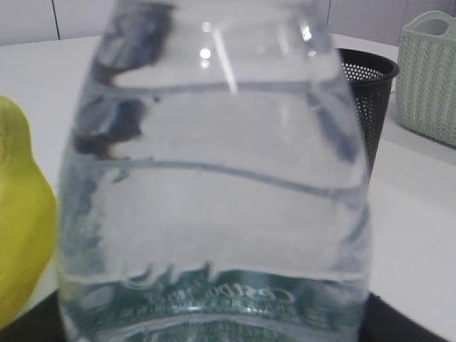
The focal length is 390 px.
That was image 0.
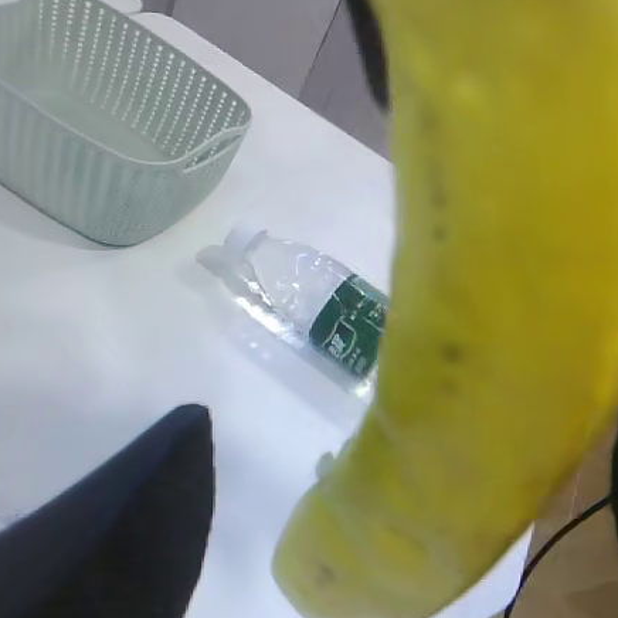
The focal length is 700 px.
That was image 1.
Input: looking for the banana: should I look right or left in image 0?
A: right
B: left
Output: B
